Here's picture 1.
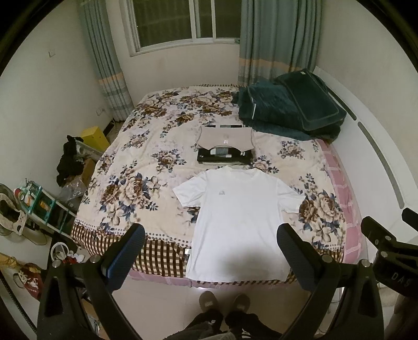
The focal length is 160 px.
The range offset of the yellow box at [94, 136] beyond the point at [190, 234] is 73.3 centimetres.
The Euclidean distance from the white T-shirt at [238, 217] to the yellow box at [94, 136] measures 172.1 centimetres.
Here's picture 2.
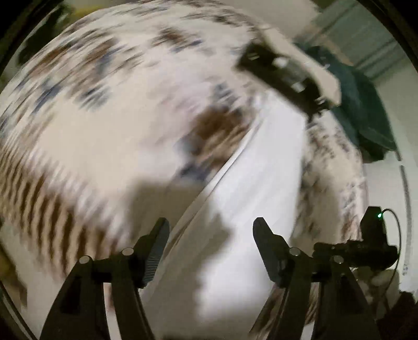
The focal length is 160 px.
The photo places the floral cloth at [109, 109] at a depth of 21.2 centimetres.
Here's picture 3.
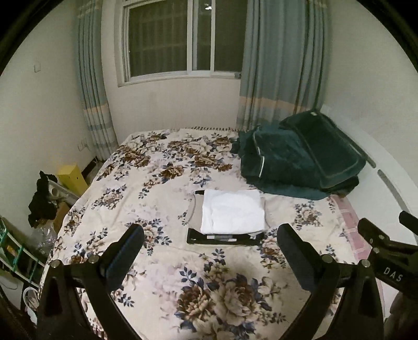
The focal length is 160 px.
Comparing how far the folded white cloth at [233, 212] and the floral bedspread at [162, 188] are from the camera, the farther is the floral bedspread.
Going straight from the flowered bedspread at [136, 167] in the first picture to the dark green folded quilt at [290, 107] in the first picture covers 111.5 centimetres.
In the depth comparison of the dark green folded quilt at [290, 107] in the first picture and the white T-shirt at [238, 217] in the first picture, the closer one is the white T-shirt.
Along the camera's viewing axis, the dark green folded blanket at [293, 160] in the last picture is 81.7 centimetres out.
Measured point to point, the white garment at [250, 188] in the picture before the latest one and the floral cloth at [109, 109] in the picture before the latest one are 28.0 centimetres apart.
